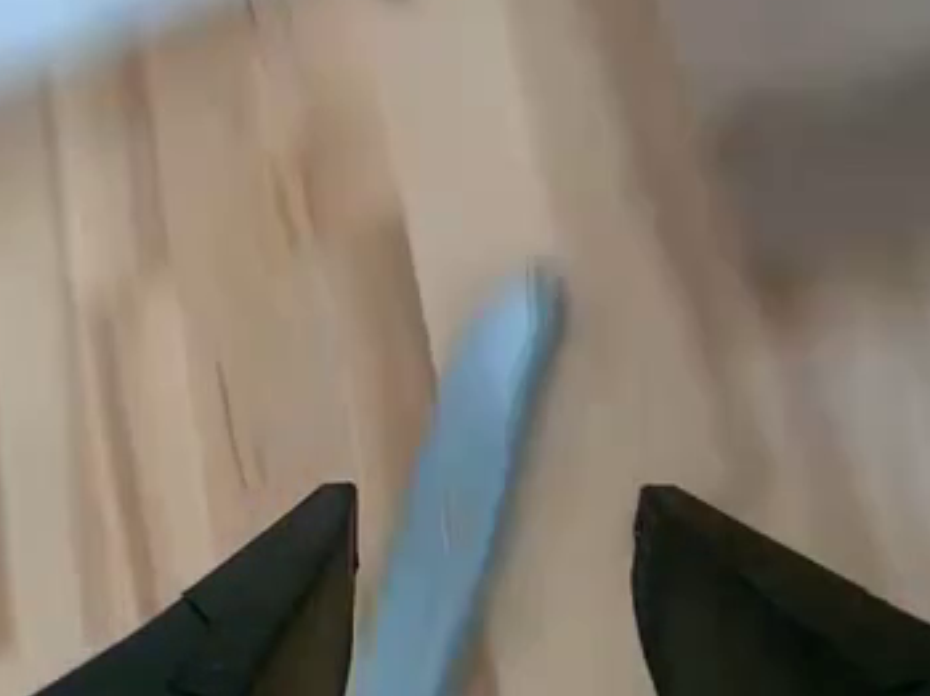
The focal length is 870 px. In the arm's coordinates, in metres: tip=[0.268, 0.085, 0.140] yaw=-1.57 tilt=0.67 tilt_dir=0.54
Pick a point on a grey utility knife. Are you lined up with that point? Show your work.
Grey utility knife: at (461, 492)
Spot straight below the gripper: (651, 541)
Gap right in the image: about -0.054 m
Gap up in the image: about 0.015 m
Image right, in the arm's axes = (cos(yaw), sin(yaw)) = (cos(-1.57), sin(-1.57)) = (0.001, -1.000)
Image up, in the arm's axes = (-sin(yaw), cos(yaw)) = (1.000, 0.001)
Move = gap right * image right + gap up * image up = -0.054 * (0.001, -1.000) + 0.015 * (1.000, 0.001) = (0.015, 0.054) m
Target = tip + move = (0.268, 0.085) + (0.015, 0.054) = (0.283, 0.139) m
Length of the move = sqrt(0.015^2 + 0.054^2) = 0.056 m
Lined up (within 0.02 m)? 0.056 >= 0.02, so no
